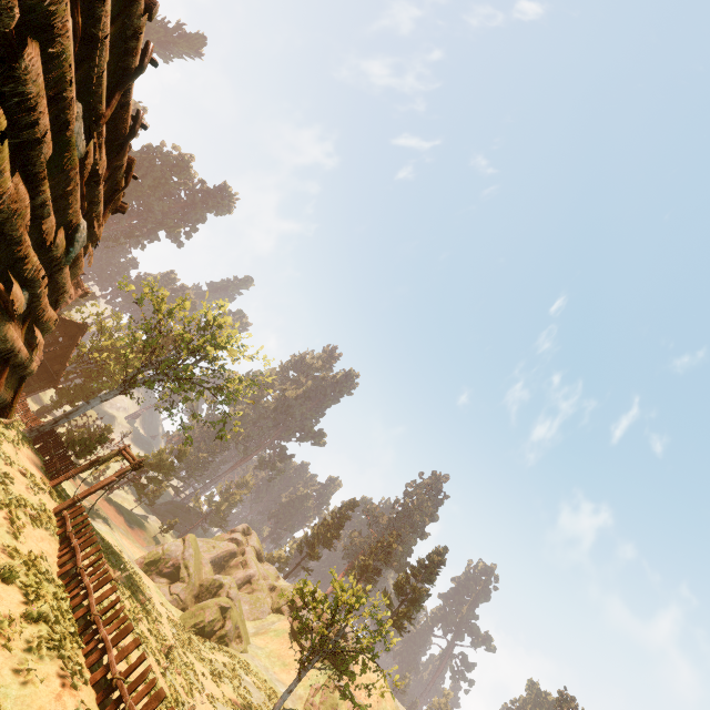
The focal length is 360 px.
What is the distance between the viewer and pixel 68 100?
4680 millimetres

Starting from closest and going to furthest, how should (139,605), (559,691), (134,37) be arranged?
(134,37) → (139,605) → (559,691)

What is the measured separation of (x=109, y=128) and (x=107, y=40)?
102 inches

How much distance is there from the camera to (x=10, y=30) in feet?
10.7

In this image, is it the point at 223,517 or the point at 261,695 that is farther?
the point at 223,517

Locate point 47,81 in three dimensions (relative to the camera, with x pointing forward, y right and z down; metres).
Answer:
(4.11, -3.56, -3.16)

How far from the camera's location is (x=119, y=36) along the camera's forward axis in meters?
5.65

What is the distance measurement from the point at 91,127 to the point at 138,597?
87.9ft

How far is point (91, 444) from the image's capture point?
24531mm

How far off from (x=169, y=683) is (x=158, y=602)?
58.5 feet

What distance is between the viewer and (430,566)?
4775cm

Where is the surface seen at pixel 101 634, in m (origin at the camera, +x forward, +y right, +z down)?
(10.16, -7.25, 7.98)

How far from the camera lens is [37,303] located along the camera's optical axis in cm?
704

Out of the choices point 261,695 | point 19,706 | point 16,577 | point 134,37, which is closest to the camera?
point 134,37

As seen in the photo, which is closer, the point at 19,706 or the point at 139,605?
the point at 19,706

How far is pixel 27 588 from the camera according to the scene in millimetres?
9750

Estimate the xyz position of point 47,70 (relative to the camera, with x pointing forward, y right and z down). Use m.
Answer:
(4.00, -3.47, -3.21)

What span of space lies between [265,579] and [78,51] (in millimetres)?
53891

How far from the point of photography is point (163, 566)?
34438 millimetres

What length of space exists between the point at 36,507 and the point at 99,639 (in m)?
7.18

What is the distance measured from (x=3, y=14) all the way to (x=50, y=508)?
18.7m

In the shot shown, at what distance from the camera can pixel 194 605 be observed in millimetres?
34094
